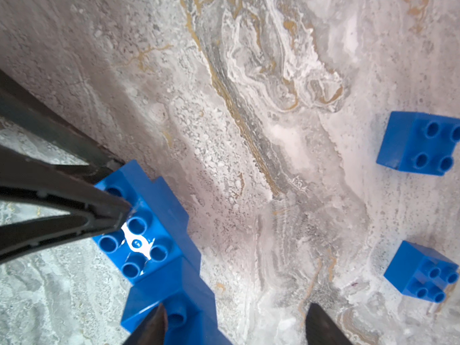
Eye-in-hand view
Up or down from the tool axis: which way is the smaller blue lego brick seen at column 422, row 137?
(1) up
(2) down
1
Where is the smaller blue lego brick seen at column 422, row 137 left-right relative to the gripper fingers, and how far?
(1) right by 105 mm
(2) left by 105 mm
1
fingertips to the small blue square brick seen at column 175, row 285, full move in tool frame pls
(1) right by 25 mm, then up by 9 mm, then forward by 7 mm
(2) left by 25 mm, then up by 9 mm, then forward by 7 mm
2
